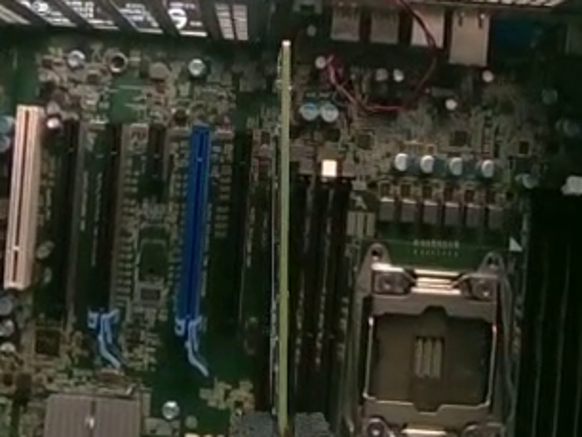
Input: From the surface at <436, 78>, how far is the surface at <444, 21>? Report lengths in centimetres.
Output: ~3.4 centimetres
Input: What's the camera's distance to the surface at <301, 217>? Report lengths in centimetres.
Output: ~36.1 centimetres
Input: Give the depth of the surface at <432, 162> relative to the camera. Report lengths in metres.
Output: ~0.358 metres
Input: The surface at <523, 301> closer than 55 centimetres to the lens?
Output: yes
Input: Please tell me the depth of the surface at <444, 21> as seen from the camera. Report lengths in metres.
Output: ~0.333 metres
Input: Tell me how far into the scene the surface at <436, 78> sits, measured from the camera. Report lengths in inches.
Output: ~14.2 inches
